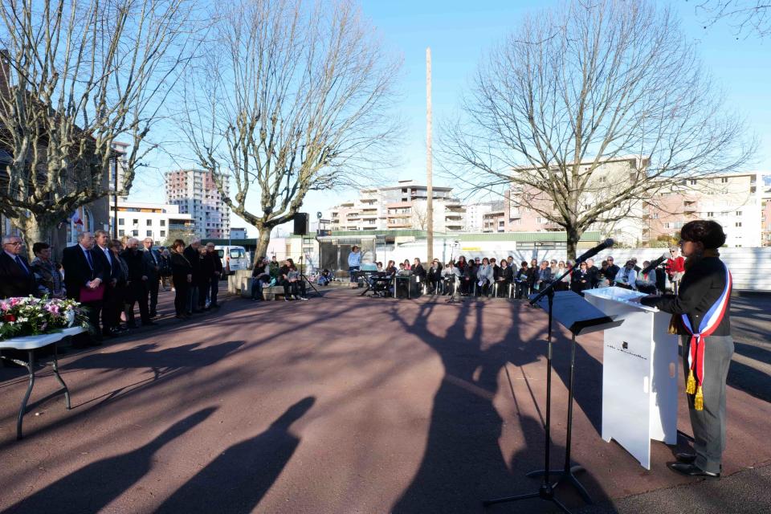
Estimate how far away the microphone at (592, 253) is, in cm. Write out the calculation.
Opposite edges: (575, 261), (614, 240)
True span across the view ≈ 27.8 cm
Apparent span = √((614 − 575)² + (261 − 240)²) = 44 px
Focal length ≈ 540 px
Depth = focal length × true span / apparent span = 540 × 27.8 / 44 = 341.2 cm
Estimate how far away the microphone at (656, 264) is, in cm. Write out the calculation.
Opposite edges: (641, 270), (668, 257)
True span across the view ≈ 21.1 cm
Apparent span = √((668 − 641)² + (270 − 257)²) = 30 px
Depth = focal length × true span / apparent span = 540 × 21.1 / 30 = 379.8 cm
